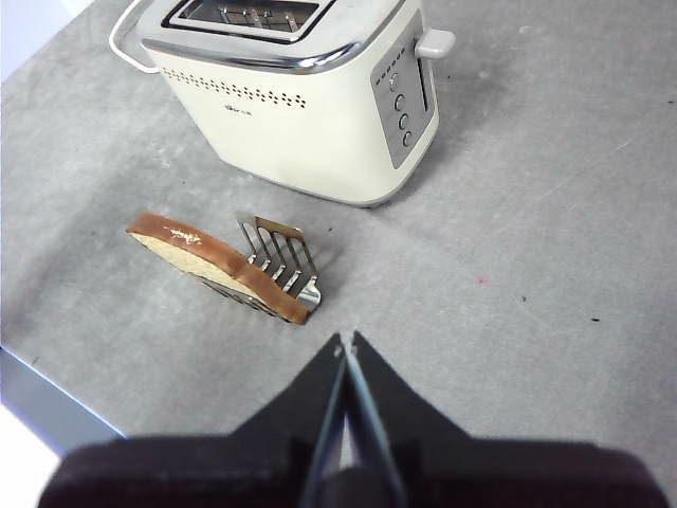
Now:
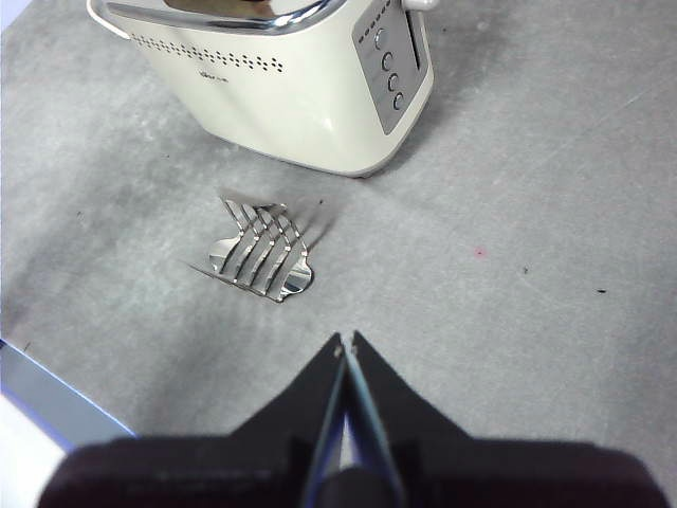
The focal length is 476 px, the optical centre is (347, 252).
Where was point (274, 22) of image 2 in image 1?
[301, 63]
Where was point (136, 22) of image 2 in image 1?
[170, 57]
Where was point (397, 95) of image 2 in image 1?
[406, 133]
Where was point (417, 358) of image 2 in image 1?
[420, 379]
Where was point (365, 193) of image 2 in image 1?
[373, 222]
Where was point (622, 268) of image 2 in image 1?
[614, 298]
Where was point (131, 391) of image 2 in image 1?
[139, 405]
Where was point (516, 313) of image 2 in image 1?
[515, 338]
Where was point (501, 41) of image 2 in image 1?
[501, 89]
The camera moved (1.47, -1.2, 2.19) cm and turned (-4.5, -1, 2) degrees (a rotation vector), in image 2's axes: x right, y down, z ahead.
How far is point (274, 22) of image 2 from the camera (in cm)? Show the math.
Match in image 1: (301, 63)
Lens distortion: small
Without the rotation = (301, 63) rotated by (4.5, 1, -2) degrees = (300, 20)
Shift in x = 300 − 274 = 26 px
Pixels from centre = 300 − 347 = -47 px
Depth = (focal length × move right − pixels from centre × move ahead) ÷ shift = (476 × 1.47 − (-47) × 2.19) ÷ 26 = (699.72 − (-102.93)) ÷ 26 = 802.65 ÷ 26 = 30.9 cm
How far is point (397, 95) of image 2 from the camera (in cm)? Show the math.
Match in image 1: (406, 133)
Lens distortion: small
Without the rotation = (406, 133) rotated by (4.5, 1, -2) degrees = (411, 90)
Shift in x = 411 − 397 = 14 px
Pixels from centre = 411 − 347 = 64 px
Depth = (focal length × move right − pixels from centre × move ahead) ÷ shift = (476 × 1.47 − 64 × 2.19) ÷ 14 = (699.72 − 140.16) ÷ 14 = 559.56 ÷ 14 = 40.0 cm
